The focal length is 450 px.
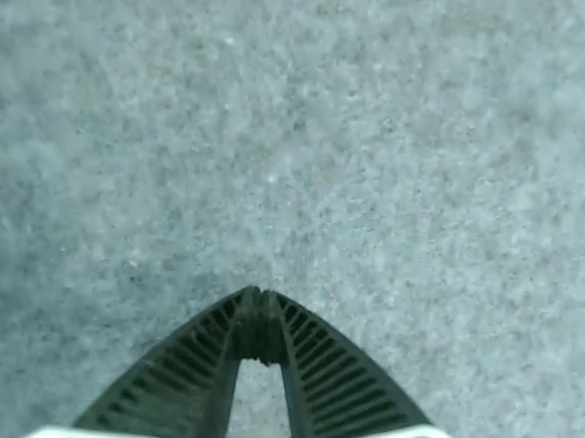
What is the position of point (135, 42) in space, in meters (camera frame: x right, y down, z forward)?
(-0.047, -0.053, 0.136)

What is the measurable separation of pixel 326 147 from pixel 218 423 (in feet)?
0.28

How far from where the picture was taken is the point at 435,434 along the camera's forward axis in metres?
0.08

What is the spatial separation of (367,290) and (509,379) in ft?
0.17

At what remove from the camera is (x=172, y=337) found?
0.337ft

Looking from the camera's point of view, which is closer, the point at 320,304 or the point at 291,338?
the point at 291,338

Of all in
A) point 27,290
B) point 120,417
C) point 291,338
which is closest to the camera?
point 120,417

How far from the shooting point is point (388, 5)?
0.14 meters

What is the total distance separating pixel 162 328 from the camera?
0.435 ft

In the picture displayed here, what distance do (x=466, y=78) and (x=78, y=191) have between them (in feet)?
0.41

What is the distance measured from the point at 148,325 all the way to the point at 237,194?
46 millimetres

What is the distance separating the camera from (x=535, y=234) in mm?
143

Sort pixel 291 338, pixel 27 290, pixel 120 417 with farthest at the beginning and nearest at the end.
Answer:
1. pixel 27 290
2. pixel 291 338
3. pixel 120 417

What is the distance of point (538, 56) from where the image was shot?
148mm

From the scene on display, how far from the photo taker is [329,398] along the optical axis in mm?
88

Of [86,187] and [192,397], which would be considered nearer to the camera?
[192,397]

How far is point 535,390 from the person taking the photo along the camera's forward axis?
0.456 feet

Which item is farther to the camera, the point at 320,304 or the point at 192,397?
the point at 320,304

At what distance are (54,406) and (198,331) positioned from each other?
58 mm

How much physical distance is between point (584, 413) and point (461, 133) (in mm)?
96

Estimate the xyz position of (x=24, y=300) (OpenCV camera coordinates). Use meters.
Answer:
(-0.077, 0.023, 0.129)

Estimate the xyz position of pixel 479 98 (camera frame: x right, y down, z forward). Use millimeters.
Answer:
(60, -39, 146)

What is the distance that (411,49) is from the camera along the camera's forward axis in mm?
145
